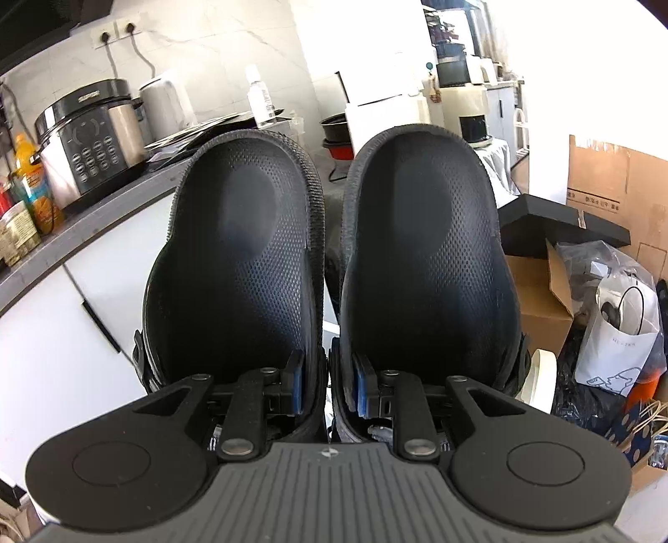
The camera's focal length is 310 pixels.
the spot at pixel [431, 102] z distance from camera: 0.82 metres
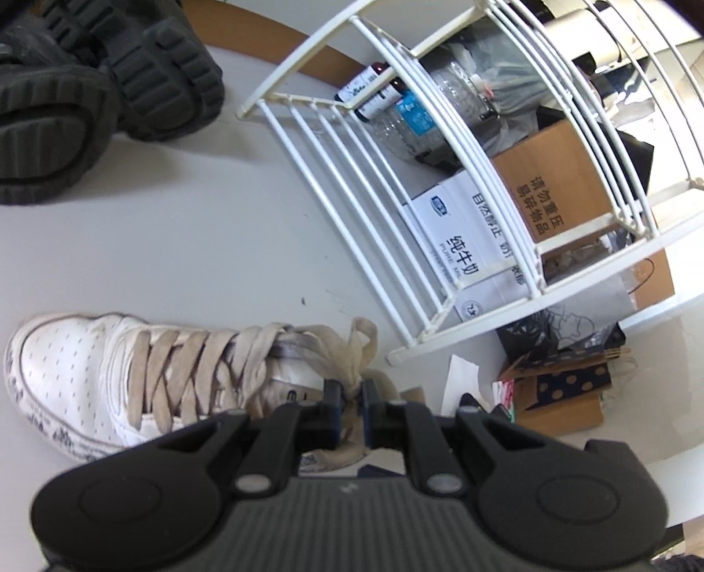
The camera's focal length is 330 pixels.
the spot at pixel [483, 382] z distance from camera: 0.63 metres
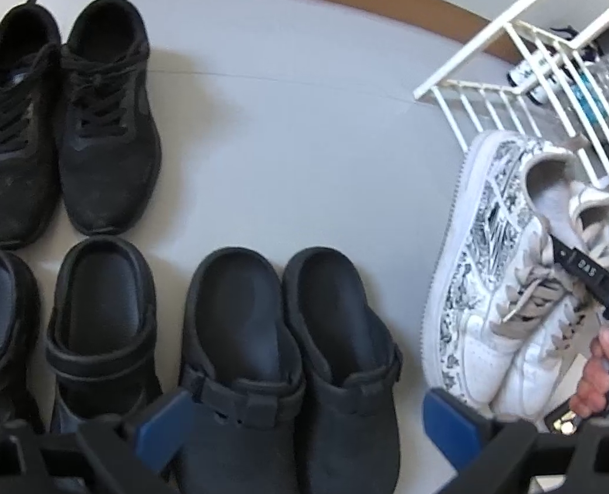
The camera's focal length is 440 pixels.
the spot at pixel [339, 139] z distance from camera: 0.58 metres
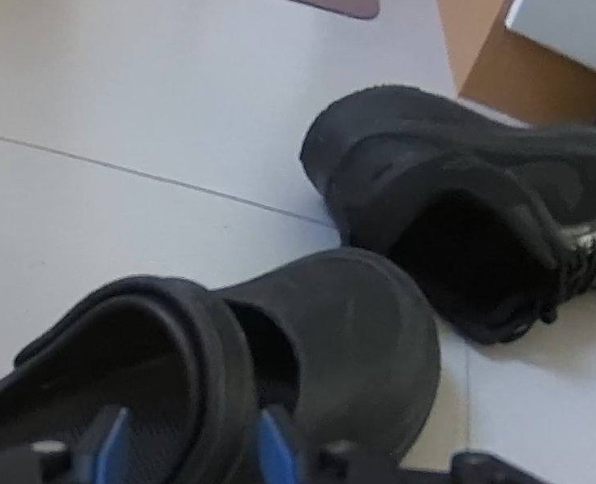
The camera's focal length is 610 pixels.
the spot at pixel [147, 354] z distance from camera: 0.24 metres
